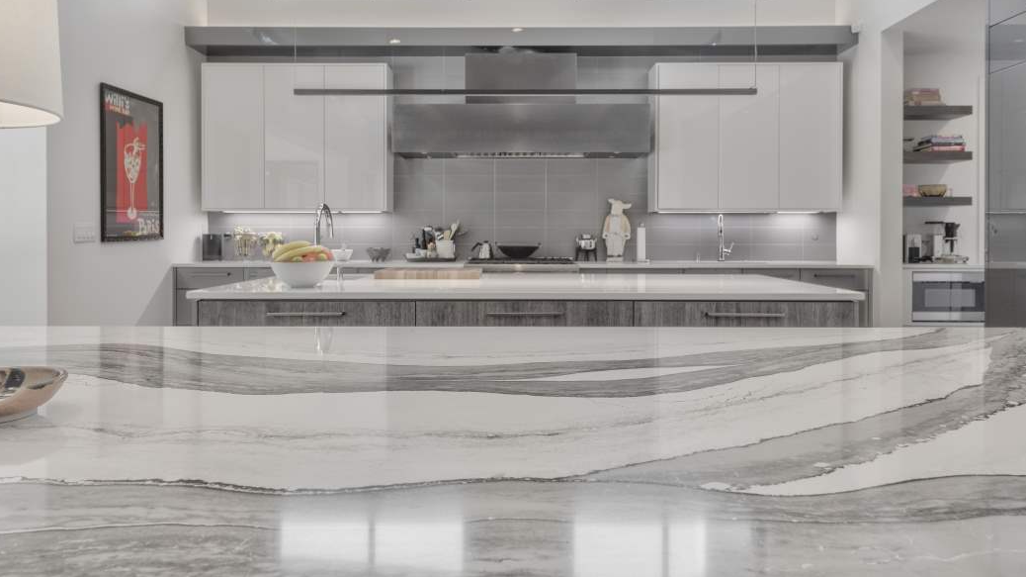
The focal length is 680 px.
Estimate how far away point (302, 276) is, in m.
2.514
